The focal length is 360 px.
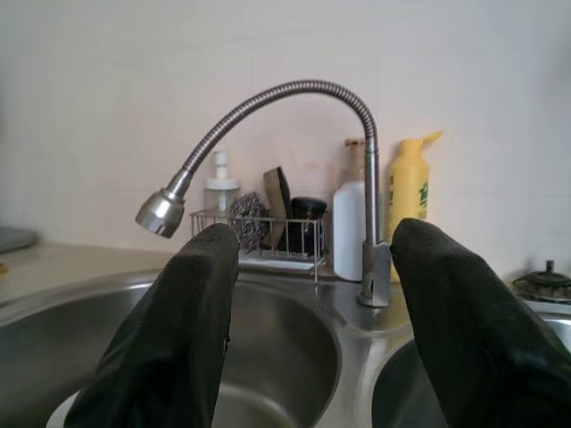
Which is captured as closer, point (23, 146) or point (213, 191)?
point (213, 191)

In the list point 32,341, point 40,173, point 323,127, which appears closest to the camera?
point 32,341

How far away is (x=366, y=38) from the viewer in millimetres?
495

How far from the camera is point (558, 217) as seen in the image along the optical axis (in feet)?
1.455

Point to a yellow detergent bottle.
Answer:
[409,191]

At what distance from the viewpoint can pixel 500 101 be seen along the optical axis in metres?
0.449

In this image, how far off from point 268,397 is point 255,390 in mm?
22

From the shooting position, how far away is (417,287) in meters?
0.084

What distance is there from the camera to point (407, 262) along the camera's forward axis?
0.299ft

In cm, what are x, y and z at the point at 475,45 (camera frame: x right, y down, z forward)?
(24.0, -20.6, 45.3)

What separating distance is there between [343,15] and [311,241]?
31.7 cm

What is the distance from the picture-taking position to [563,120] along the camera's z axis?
43.1 centimetres

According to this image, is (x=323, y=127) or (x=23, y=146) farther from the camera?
(x=23, y=146)

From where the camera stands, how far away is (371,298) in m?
0.417

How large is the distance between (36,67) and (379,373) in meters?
0.933

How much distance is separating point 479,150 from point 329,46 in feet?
0.812

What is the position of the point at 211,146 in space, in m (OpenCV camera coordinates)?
(-0.073, -0.062, 0.360)

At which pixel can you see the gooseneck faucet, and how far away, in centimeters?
[267,96], 37.1 centimeters

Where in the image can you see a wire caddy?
[259,236]

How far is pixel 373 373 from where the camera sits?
29.9cm

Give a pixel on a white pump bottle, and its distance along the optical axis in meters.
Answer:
(351, 226), 0.472 meters
